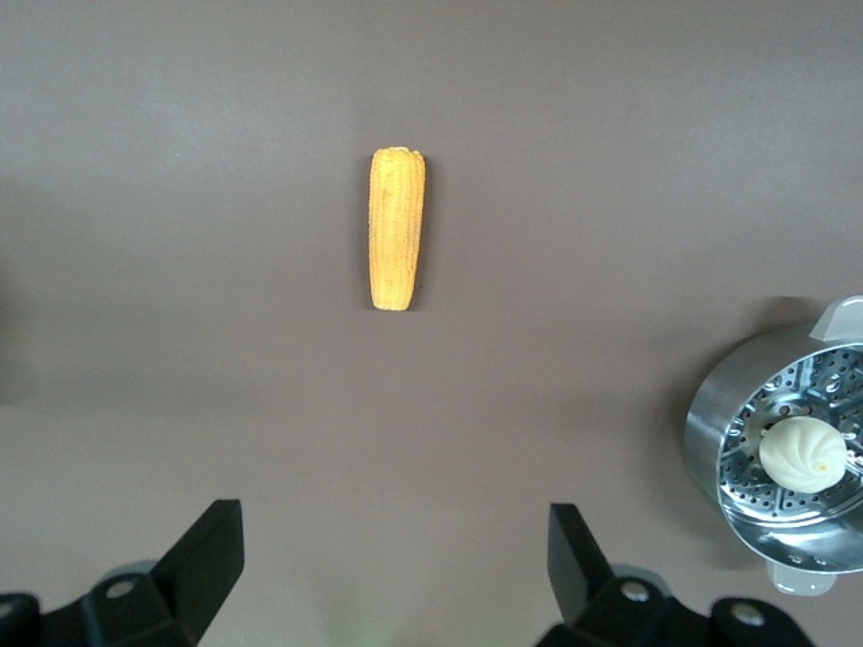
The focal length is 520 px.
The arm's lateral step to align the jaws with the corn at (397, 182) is 2.1 centimetres left.
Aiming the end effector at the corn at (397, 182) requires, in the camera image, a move up.
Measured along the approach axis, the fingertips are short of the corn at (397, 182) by 33.4 centimetres.
